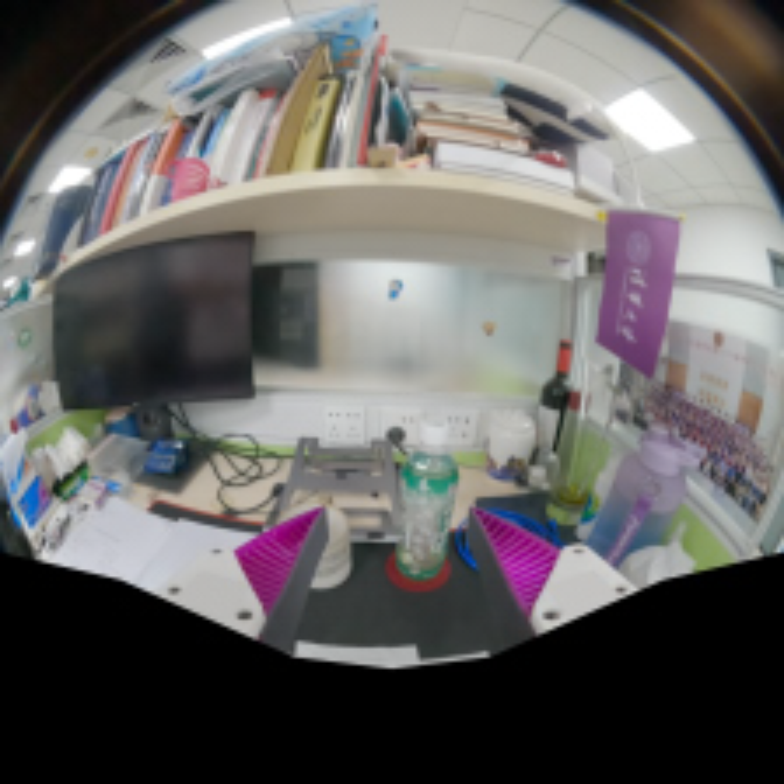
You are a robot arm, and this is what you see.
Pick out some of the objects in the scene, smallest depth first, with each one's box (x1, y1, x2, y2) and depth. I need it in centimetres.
book: [434, 144, 574, 192]; 26.6 cm
green clear plastic bottle: [396, 420, 458, 581]; 28.0 cm
white paper: [136, 522, 259, 592]; 33.2 cm
red round coaster: [385, 553, 452, 592]; 35.1 cm
blue cable: [455, 508, 564, 570]; 40.1 cm
wine bottle: [539, 340, 570, 455]; 53.6 cm

